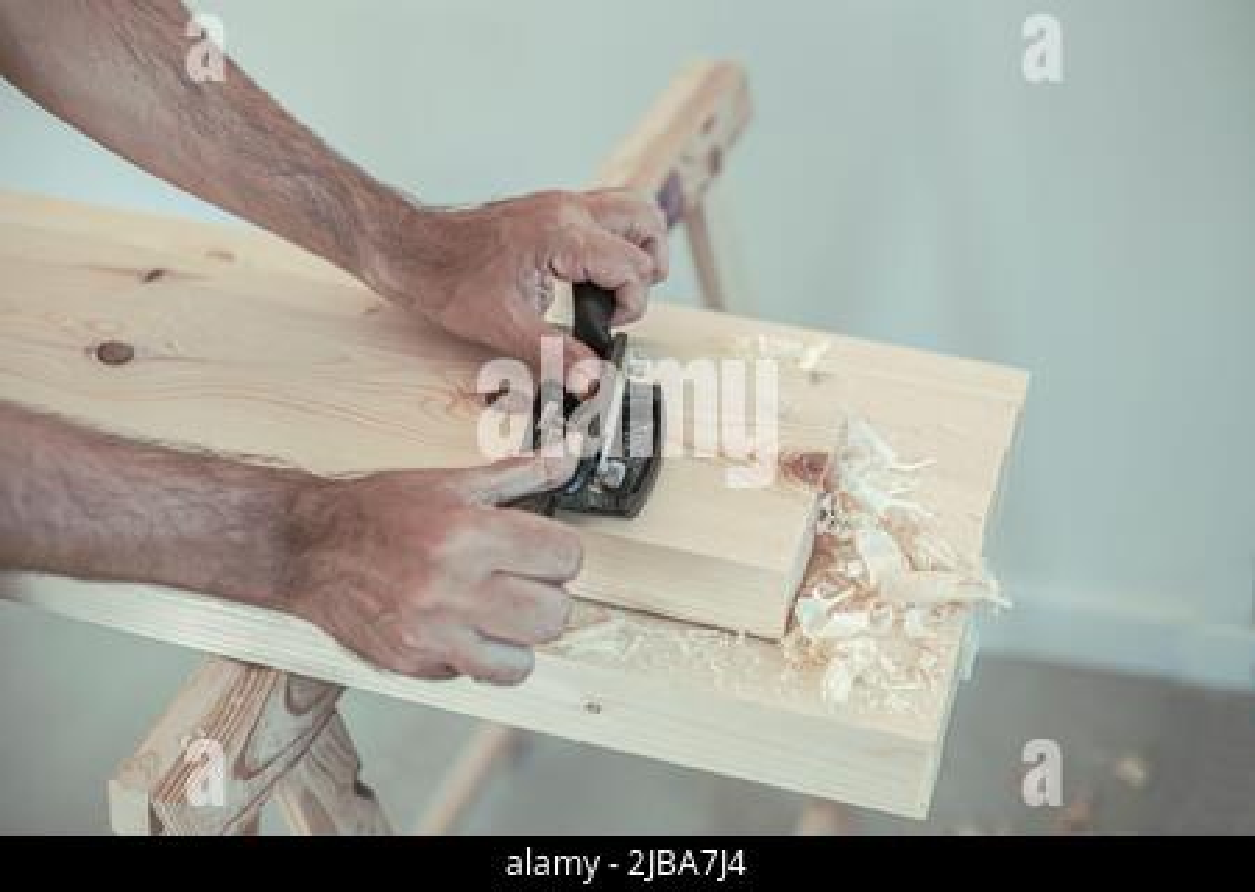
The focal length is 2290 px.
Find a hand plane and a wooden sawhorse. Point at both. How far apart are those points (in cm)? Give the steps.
Hand plane: pixel (601, 422), depth ≈ 80.0 cm
Wooden sawhorse: pixel (299, 714), depth ≈ 83.6 cm
Offset in the image plane ≈ 15.3 cm
Depth offset = 83.6 - 80.0 = 3.6 cm
Straight-line distance = √(offset in the image plane² + depth offset²) = √(15.3² + 3.6²) = 15.7 cm
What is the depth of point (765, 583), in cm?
77.7
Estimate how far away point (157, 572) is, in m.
0.787
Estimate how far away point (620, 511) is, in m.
0.797
